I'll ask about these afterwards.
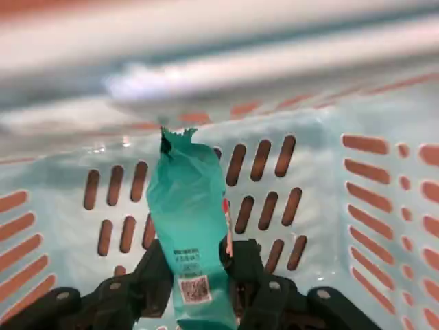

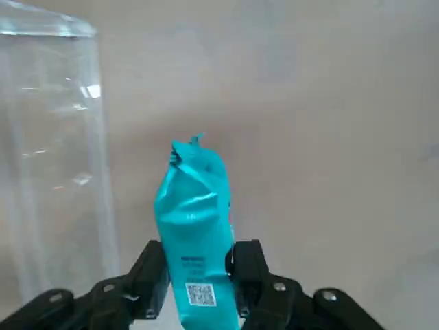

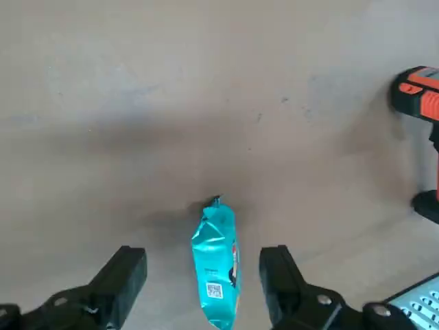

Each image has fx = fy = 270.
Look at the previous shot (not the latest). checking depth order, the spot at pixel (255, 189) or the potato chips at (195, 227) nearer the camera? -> the potato chips at (195, 227)
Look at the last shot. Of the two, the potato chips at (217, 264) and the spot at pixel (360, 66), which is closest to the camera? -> the potato chips at (217, 264)
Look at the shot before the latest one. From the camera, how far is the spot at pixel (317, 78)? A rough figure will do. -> ~273 millimetres
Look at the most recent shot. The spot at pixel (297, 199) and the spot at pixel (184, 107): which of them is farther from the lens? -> the spot at pixel (297, 199)
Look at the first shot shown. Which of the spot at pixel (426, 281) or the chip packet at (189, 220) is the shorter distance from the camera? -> the chip packet at (189, 220)
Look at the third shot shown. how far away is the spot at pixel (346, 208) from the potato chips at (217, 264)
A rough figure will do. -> ~188 millimetres
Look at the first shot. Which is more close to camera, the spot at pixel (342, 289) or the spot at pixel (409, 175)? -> the spot at pixel (409, 175)
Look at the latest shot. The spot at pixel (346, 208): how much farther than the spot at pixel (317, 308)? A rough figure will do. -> ~244 millimetres
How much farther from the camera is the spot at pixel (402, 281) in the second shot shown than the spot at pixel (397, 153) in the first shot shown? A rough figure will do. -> 207 millimetres
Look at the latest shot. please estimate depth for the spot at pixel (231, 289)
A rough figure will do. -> ~243 millimetres
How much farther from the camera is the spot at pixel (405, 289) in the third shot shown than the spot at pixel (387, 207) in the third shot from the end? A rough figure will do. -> 230 millimetres
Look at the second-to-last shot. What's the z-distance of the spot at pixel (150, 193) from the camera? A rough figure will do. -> ~275 millimetres
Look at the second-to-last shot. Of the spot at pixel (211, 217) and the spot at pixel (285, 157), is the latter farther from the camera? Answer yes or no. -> yes
